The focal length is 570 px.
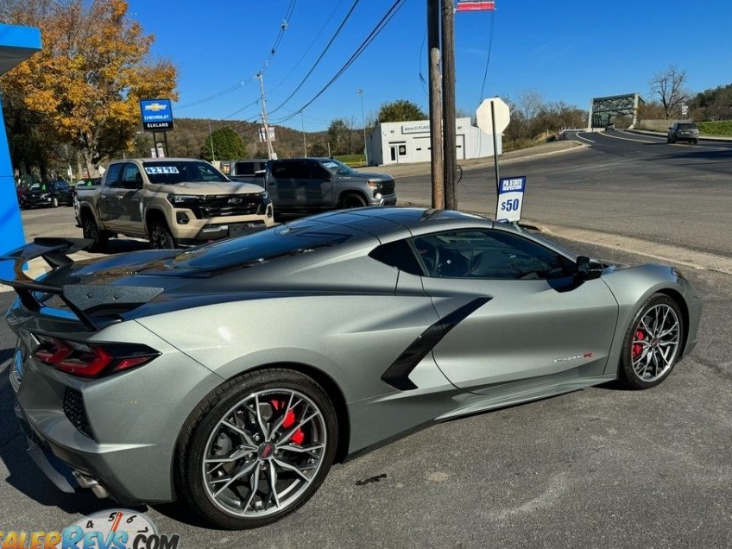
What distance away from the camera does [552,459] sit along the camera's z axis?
3.19 m

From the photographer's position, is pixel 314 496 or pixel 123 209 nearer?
pixel 314 496

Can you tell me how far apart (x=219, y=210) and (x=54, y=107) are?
26.0m

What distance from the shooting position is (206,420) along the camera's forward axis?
8.20 ft

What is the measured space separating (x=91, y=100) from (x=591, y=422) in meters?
34.6

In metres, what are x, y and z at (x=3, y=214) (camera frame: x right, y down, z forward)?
(-6.13, -1.01, 9.70)

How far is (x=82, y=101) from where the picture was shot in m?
31.5

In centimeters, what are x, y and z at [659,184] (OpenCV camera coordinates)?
(1103, -338, 2144)

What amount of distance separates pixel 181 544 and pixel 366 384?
1.12m

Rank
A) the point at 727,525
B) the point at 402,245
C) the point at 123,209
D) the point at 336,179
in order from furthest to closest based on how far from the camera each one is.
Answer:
the point at 336,179, the point at 123,209, the point at 402,245, the point at 727,525

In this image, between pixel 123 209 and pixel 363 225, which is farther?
pixel 123 209

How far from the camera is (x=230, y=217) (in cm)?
999

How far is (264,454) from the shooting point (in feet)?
8.85

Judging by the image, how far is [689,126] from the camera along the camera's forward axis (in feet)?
165

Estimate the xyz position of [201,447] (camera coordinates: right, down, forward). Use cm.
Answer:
(-72, 76, 251)

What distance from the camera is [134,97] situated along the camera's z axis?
33.6 meters

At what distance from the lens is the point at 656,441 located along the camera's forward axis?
3335 millimetres

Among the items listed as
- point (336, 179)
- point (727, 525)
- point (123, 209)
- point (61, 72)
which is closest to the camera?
point (727, 525)

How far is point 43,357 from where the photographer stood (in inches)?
103

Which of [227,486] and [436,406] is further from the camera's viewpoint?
[436,406]

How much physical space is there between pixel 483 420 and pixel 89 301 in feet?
8.09

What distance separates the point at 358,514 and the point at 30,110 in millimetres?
36415

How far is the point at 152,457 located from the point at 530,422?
2.31 metres
